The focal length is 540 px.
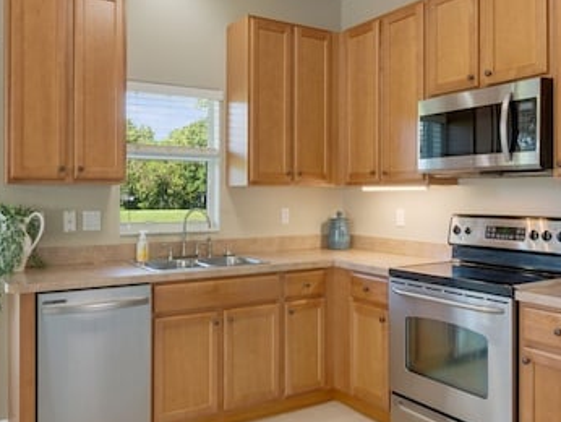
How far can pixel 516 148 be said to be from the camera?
284 centimetres

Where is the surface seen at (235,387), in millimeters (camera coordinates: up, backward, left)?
(-1029, -3192, 270)

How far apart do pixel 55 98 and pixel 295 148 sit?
1641mm

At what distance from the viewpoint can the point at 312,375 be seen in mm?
3556

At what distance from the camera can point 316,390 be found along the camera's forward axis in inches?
142

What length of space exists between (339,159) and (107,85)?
5.82ft

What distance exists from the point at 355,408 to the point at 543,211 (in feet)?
5.36

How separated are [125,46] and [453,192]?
220 centimetres

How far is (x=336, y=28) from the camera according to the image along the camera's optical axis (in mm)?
4350

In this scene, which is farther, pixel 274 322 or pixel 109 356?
pixel 274 322

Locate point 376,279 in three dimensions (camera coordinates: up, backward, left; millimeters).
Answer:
(-407, -3312, -558)

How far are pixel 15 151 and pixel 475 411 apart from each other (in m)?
2.62

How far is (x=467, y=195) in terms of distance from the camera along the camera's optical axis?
11.5 feet

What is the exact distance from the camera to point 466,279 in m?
2.79

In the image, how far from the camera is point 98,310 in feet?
8.74

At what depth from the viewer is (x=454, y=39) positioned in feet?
10.6

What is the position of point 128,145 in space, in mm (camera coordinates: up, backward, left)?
(422, -3408, 978)

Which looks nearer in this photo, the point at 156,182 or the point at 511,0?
the point at 511,0

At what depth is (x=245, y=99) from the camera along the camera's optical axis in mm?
3597

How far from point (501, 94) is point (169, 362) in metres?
2.24

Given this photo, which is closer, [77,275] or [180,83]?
[77,275]
